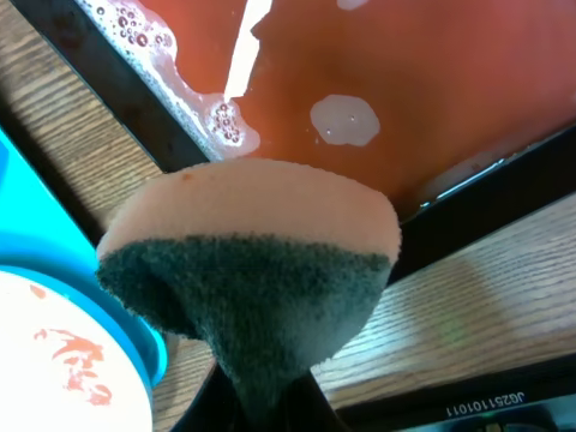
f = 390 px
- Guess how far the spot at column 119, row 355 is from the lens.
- 9.7 in
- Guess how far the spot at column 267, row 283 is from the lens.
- 2.6 in
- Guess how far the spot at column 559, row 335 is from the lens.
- 9.6 in
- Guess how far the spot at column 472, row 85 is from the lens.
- 6.9 in
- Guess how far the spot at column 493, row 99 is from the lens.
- 7.0 in
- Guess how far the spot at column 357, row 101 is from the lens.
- 7.1 in
